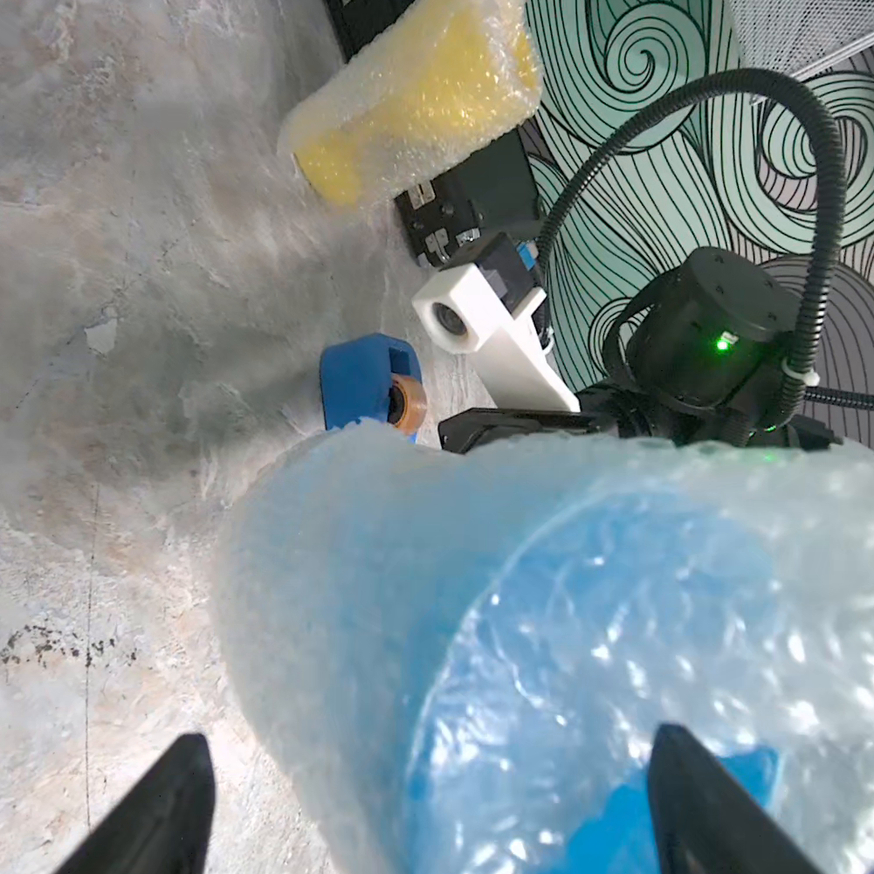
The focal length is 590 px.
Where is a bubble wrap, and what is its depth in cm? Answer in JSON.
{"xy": [438, 86], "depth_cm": 36.7}
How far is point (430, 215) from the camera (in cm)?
51.6
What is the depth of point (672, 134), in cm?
68.8
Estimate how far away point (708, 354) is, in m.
0.280
